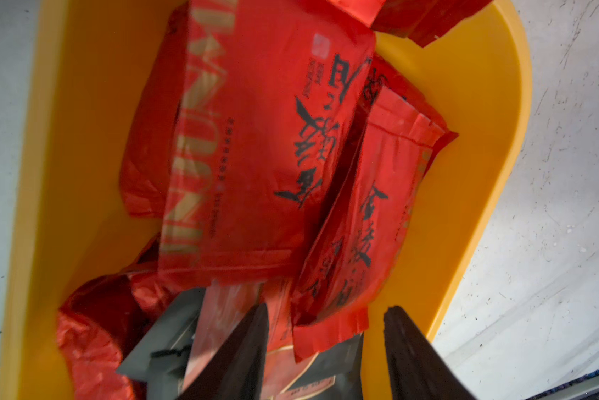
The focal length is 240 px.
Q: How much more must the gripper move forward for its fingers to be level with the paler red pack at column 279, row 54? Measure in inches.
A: Approx. 0.5 inches.
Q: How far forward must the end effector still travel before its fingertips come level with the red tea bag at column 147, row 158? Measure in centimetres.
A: Approx. 2.3 centimetres.
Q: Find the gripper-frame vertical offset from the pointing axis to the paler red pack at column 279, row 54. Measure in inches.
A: Up 3.5 inches.
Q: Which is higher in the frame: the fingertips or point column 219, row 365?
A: The fingertips.
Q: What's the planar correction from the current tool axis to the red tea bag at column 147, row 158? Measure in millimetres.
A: Left 69 millimetres, up 55 millimetres.
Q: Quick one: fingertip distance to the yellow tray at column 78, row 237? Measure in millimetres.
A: Approx. 95 millimetres.
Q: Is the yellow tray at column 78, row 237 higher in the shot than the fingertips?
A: Yes.
